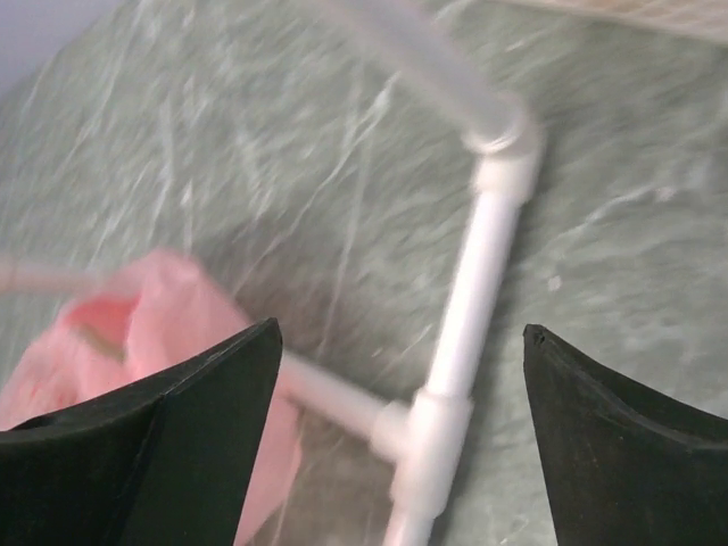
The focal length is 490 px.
**In this picture, how far from the camera is point (294, 98) in cm? Reply in plain English.**
It's about 42.2 cm away.

**From where this photo was taken, how far away is the bag at pixel (154, 307) in cm? Reply in plain English.**
The depth is 31.1 cm.

**From the camera, how far is point (365, 132) in cm? Reply in plain English.**
It's roughly 37.1 cm from the lens.

**What depth would a depth sensor at the camera report for point (606, 472) in cm? Reply in plain English.**
Roughly 7.8 cm from the viewpoint.

**In this picture, how far from the camera is point (212, 308) in cm? Reply in plain English.**
The depth is 30.9 cm.

**Tell me: point (581, 358) or point (395, 142), which is nearer the camera? Reply in plain English.**
Pretty sure it's point (581, 358).

**What's the depth of point (456, 470) in this frame in cm? Reply in plain English.**
29.5 cm or so.

**I'd like to know the distance between the bag at pixel (154, 307) and point (365, 132). In cm, please. Reply in plain English.**
It comes to 18.8 cm.

